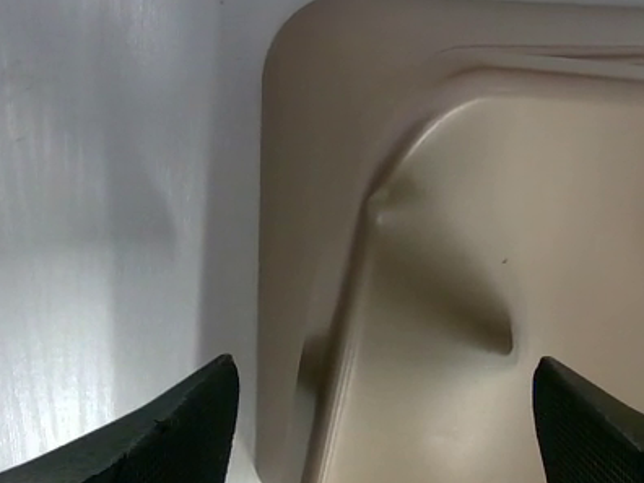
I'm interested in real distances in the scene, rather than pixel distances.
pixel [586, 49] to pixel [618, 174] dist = 0.027 m
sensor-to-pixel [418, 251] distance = 0.116 m
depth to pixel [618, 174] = 0.124 m
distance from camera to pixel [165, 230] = 0.171 m
